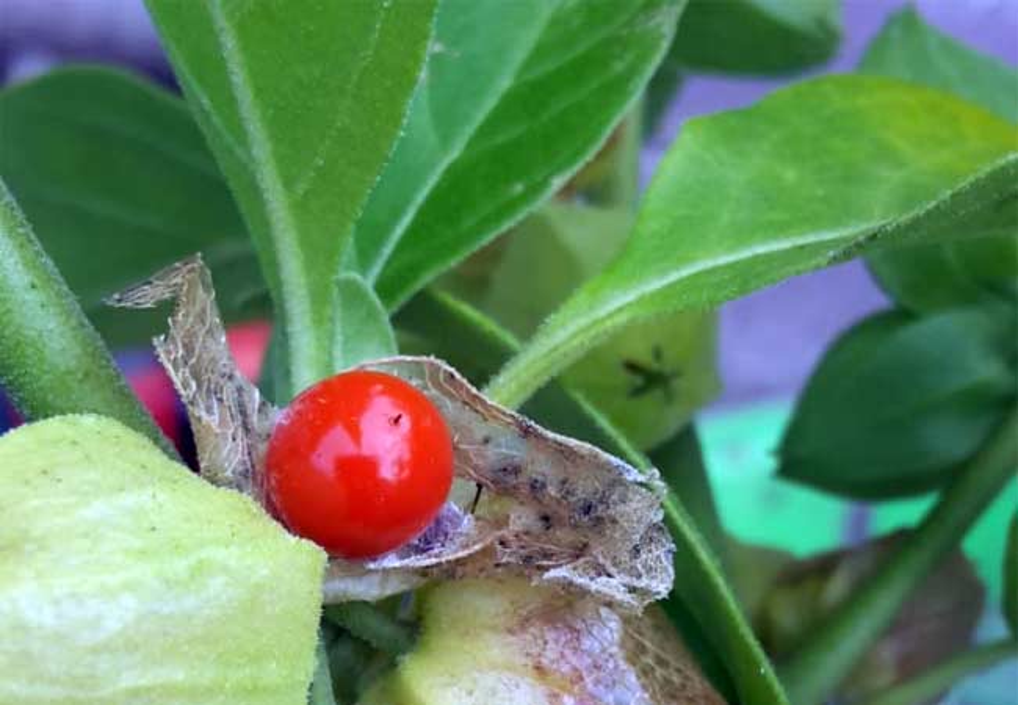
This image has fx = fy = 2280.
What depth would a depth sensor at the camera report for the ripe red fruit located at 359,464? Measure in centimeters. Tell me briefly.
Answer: Looks like 8.2 centimeters.
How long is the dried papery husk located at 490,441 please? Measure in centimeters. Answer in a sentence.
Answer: It's 2.3 centimeters long.
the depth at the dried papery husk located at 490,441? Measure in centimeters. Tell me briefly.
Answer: Looks like 8.7 centimeters.
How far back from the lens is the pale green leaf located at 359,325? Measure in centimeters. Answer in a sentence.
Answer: It's 9.5 centimeters away.
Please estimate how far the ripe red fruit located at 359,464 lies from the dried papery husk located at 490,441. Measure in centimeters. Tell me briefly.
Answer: Somewhere around 0.7 centimeters.
